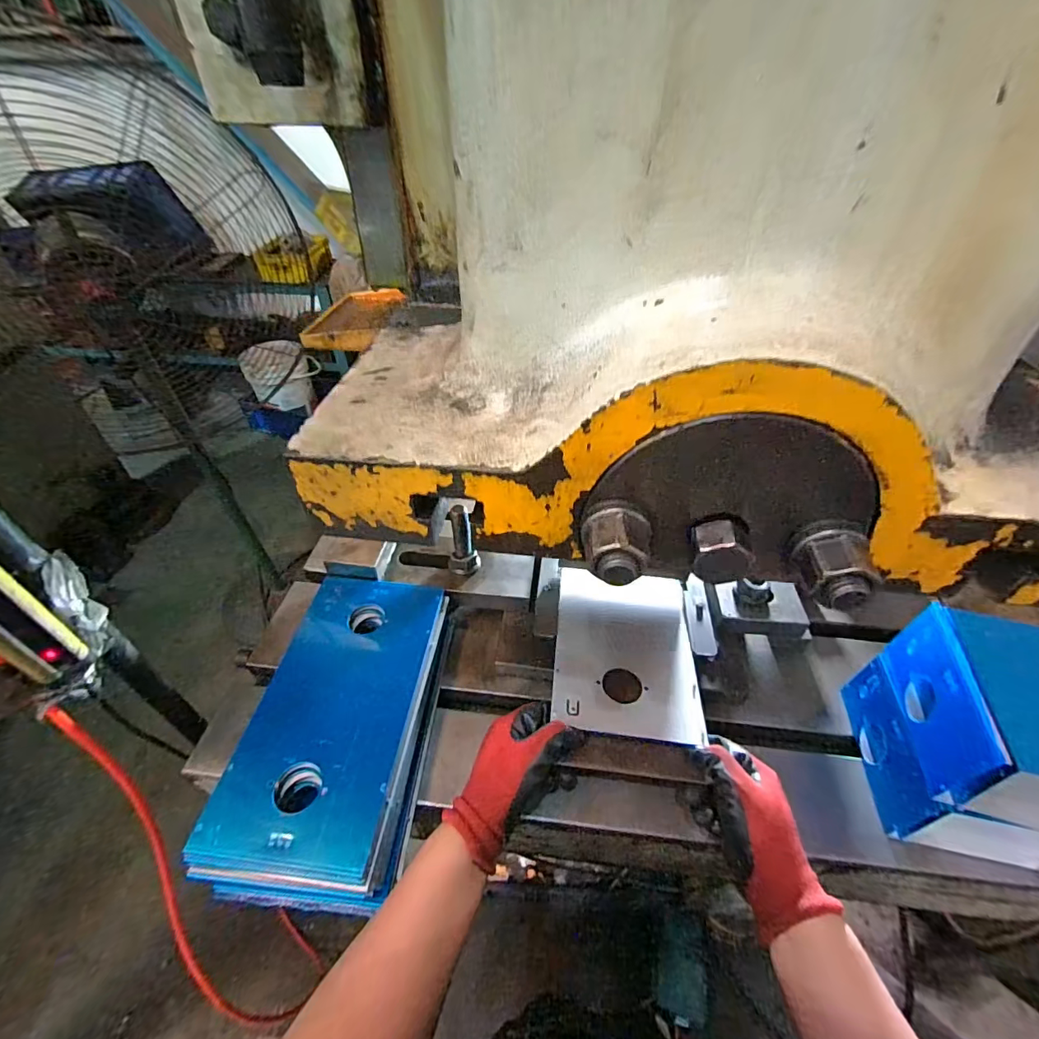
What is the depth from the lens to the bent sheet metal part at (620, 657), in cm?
52.8
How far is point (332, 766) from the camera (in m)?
0.44
